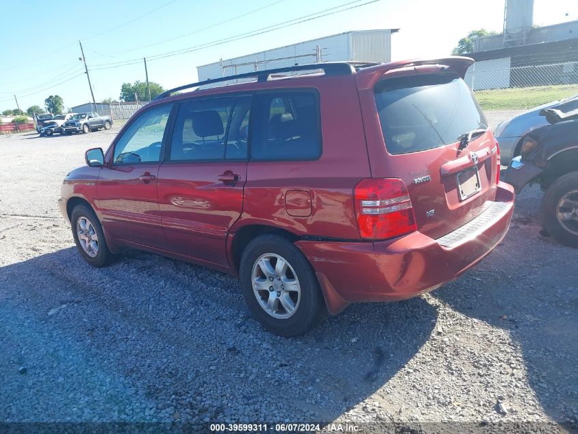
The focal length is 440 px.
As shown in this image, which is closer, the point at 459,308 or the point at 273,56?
the point at 459,308

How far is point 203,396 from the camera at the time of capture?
9.26 feet

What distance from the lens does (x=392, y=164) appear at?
9.15ft

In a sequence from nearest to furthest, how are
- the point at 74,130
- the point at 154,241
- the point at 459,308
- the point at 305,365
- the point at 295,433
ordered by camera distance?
1. the point at 295,433
2. the point at 305,365
3. the point at 459,308
4. the point at 154,241
5. the point at 74,130

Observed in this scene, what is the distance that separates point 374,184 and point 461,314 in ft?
5.10

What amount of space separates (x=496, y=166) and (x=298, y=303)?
2.14m

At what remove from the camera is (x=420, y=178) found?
9.42ft

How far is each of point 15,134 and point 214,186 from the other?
195 ft

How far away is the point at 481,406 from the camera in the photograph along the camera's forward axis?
102 inches

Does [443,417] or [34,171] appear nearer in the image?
[443,417]

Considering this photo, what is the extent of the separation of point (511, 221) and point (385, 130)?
3.68 metres

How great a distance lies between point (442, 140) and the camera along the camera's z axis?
3145mm

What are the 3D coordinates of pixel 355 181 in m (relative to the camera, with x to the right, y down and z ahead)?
(0.42, -0.23, 2.80)

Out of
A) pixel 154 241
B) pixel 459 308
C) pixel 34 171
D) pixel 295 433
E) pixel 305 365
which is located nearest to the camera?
pixel 295 433

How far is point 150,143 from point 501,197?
3370mm

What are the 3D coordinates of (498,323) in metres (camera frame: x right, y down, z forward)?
(1.62, 0.82, 3.41)

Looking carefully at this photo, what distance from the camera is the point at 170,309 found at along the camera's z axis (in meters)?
4.07

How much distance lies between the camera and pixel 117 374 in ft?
10.2

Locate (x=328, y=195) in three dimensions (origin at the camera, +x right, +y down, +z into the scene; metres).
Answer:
(0.26, -0.14, 2.89)

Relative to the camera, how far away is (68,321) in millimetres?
3954

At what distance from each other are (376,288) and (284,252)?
71cm

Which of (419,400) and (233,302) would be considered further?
(233,302)

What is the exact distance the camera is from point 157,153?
4269 mm
